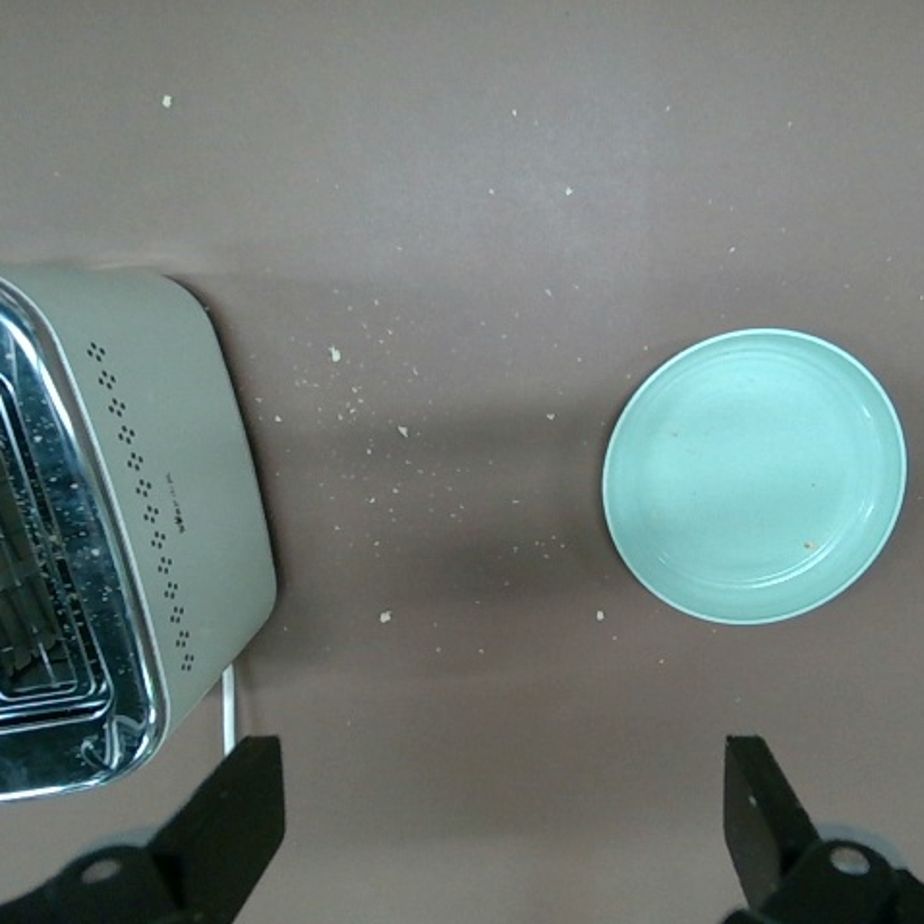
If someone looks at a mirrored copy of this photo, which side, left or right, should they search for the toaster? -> right
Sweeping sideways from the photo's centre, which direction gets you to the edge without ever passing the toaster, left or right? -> right
